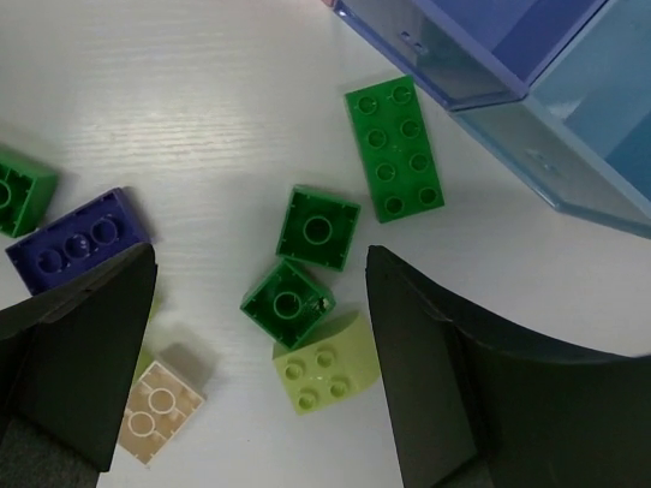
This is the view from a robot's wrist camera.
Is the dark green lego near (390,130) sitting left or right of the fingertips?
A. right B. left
A. right
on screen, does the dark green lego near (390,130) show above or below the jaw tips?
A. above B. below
A. above
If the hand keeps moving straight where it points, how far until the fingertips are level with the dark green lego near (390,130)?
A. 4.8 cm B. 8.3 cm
B. 8.3 cm
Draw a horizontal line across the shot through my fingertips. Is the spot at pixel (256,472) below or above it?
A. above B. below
B. below
